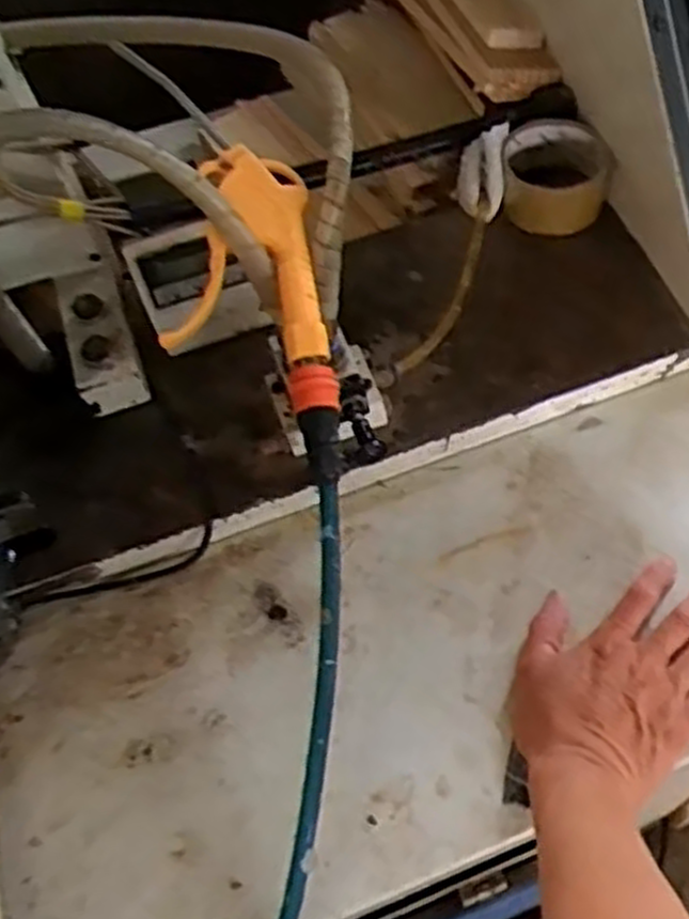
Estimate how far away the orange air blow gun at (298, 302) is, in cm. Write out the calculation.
Edges: (269, 160), (318, 461)
Real size ≈ 16.6 cm
Apparent size = sqrt((318 - 269)^2 + (461 - 160)^2) = 305 px
Focal length ≈ 850 px
Depth = focal length * real size / apparent size = 850 * 16.6 / 305 = 46.3 cm
